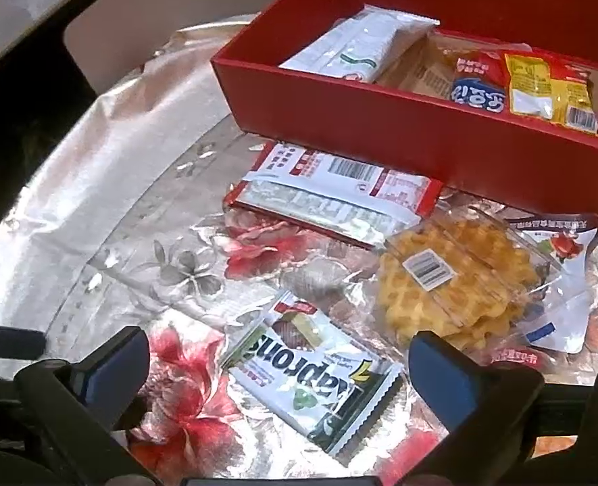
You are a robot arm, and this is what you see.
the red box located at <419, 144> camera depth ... 29.8 cm.
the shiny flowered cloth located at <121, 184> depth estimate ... 39.4 cm.
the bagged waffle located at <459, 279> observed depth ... 23.1 cm.
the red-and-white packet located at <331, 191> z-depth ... 32.3 cm.
